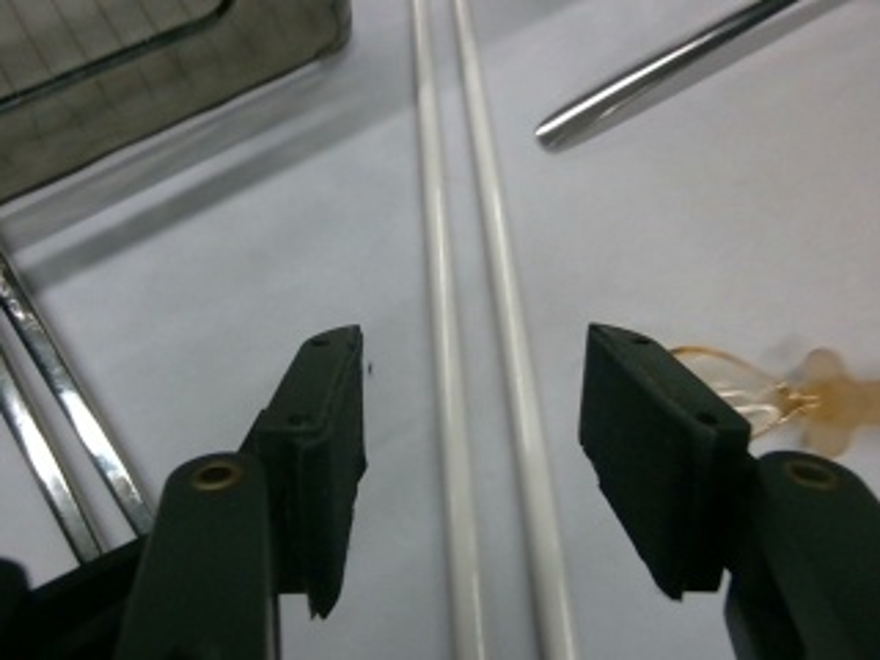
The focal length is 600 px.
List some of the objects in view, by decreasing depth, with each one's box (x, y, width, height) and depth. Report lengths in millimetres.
- silver metal rod: [536, 0, 262, 148]; 174 mm
- white plastic chopstick: [412, 0, 75, 660]; 148 mm
- white plastic chopstick: [454, 0, 124, 660]; 146 mm

